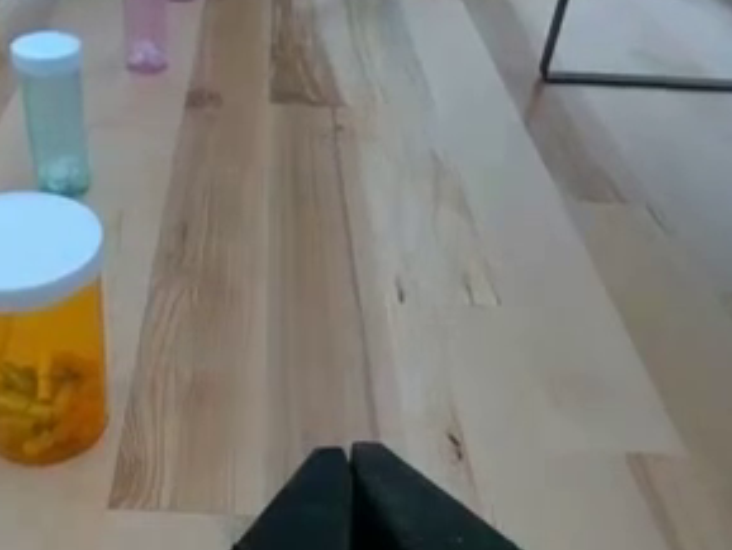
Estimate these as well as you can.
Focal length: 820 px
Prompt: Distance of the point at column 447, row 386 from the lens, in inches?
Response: About 10.8 in from the camera.

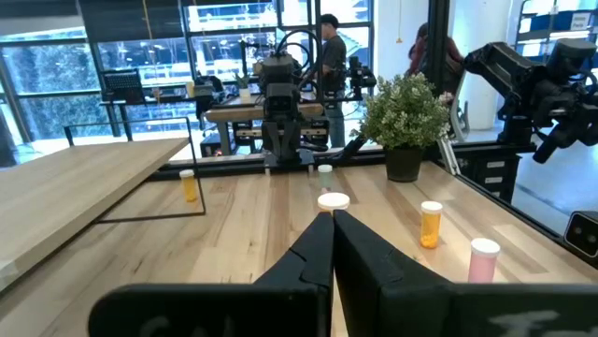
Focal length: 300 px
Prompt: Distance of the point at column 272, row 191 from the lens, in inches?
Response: About 25.5 in from the camera.

